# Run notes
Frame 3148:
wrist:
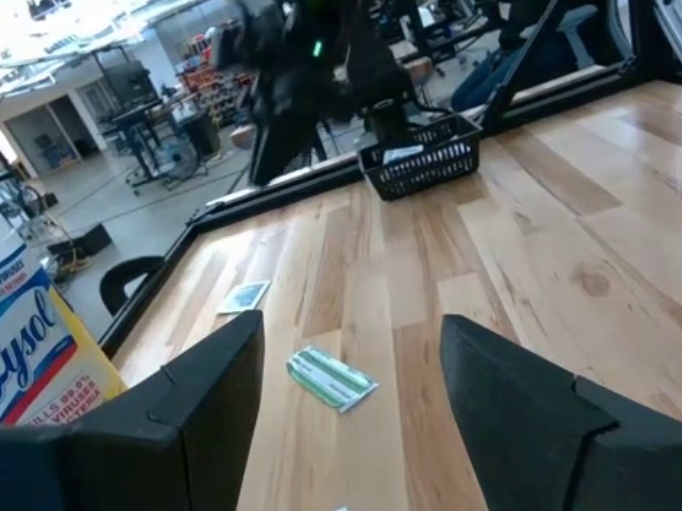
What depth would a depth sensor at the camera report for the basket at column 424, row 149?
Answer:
about 62.9 cm
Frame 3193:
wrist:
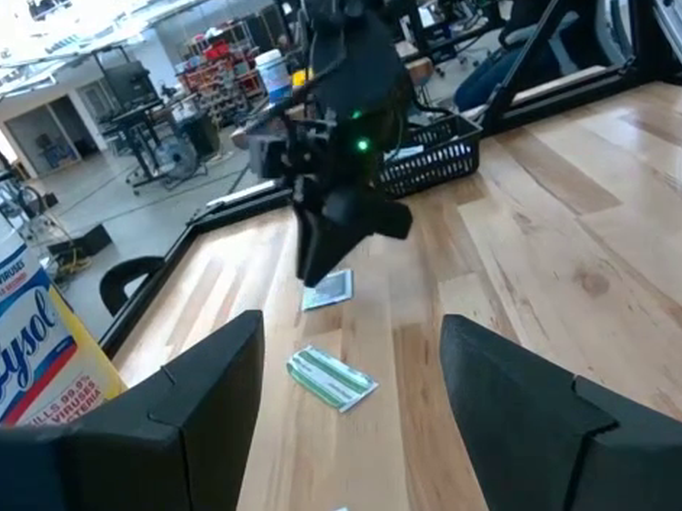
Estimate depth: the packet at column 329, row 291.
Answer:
about 49.2 cm
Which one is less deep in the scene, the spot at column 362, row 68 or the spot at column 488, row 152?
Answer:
the spot at column 362, row 68
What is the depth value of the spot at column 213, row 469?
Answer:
about 6.7 cm
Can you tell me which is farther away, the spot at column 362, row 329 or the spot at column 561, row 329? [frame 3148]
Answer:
the spot at column 362, row 329
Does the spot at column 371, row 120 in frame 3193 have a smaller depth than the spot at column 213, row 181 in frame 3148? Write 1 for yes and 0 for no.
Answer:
1
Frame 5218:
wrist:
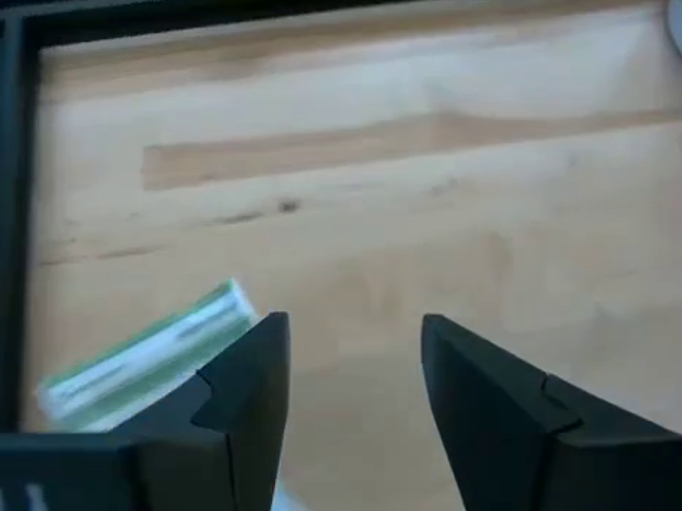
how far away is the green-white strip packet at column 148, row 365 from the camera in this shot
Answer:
about 19.6 cm
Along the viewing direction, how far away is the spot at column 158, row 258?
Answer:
about 21.3 cm
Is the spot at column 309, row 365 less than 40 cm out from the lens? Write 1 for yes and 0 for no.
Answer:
1
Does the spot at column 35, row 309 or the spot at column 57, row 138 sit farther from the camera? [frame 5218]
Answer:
the spot at column 57, row 138
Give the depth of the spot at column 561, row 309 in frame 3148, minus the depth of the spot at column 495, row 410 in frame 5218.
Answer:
27.6 cm
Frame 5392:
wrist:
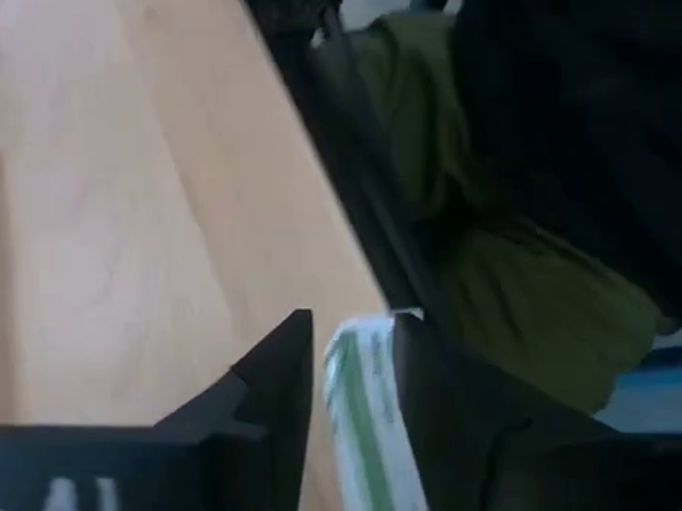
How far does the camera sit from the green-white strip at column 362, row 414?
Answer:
about 16.1 cm
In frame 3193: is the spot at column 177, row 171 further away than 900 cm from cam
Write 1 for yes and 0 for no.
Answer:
0
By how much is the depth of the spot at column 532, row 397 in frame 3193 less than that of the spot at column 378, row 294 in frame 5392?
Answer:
11.1 cm
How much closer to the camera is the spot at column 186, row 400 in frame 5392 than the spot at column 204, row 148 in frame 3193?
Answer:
438.4 cm
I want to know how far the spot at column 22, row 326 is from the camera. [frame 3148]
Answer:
about 29.5 cm
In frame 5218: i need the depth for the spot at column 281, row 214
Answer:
about 22.4 cm
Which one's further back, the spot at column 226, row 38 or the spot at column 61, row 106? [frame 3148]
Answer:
the spot at column 61, row 106
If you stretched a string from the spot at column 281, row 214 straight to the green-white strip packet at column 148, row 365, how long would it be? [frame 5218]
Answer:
about 9.0 cm
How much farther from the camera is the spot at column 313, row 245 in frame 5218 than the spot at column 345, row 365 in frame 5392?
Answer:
5.3 cm
